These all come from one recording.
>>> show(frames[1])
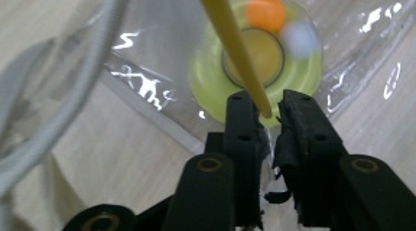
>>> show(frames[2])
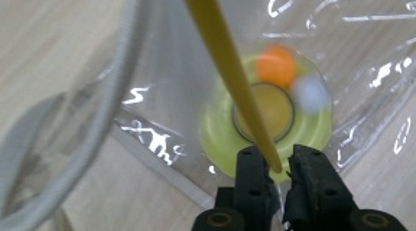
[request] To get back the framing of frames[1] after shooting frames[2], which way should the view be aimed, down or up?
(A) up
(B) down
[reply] (B)
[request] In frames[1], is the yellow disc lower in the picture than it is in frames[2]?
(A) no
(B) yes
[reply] (A)
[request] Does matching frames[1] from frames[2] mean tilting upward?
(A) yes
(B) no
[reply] (B)
